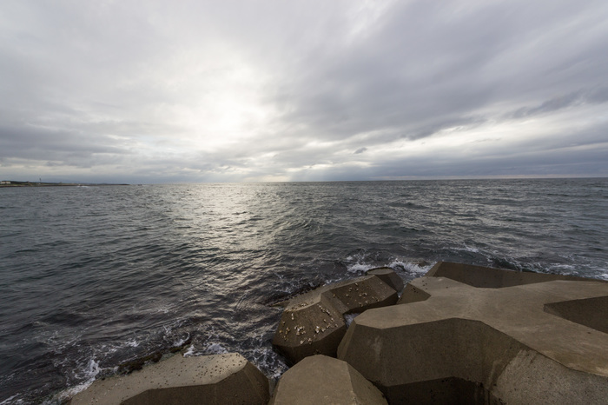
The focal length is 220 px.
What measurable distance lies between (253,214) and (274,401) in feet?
98.5

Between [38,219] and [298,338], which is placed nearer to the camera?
[298,338]

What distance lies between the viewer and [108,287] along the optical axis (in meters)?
10.0

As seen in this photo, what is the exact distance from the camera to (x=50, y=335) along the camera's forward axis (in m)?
6.99

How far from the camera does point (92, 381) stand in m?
5.18

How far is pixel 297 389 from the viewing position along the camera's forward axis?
348cm

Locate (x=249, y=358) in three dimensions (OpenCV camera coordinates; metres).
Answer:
(-1.41, 4.04, 5.79)

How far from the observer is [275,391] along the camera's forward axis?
11.7 feet

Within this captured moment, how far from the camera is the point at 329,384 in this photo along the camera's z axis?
3473 millimetres

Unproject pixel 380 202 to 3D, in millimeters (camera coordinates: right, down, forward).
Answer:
(13521, 77, 39781)

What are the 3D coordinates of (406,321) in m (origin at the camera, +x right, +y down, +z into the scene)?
(1.96, 2.28, 4.30)

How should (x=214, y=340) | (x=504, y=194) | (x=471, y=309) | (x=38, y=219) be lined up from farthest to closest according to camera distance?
(x=504, y=194) > (x=38, y=219) > (x=214, y=340) > (x=471, y=309)

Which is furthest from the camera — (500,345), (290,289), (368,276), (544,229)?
(544,229)

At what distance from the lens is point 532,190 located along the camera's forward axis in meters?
60.2

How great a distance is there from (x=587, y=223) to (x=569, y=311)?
76.2 ft

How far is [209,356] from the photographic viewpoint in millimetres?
4855

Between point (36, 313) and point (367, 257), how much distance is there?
14.4 metres

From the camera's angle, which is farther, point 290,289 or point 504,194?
point 504,194

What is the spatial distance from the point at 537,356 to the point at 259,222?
24004mm

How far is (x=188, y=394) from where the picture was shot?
3887mm

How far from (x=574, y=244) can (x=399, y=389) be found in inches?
711

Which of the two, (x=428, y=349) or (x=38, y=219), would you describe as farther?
(x=38, y=219)

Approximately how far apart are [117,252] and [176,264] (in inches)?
209
